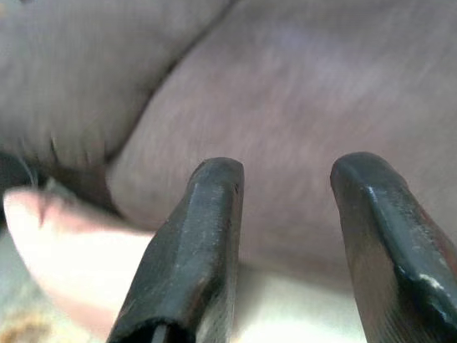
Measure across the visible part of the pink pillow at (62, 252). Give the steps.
True size: about 16.1 cm
Opposite edges: (45, 291), (84, 203)
Apparent size = sqrt((84 - 45)^2 + (291 - 203)^2) = 96 px
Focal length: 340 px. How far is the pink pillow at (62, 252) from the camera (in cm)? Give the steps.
Depth = focal length * true size / apparent size = 340 * 16.1 / 96 = 57.0 cm
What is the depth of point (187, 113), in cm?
48.0
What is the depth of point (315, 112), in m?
0.419
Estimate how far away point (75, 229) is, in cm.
57.4
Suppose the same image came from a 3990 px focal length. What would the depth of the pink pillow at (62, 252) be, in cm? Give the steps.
Depth = focal length * true size / apparent size = 3990 * 16.1 / 96 = 669.2 cm
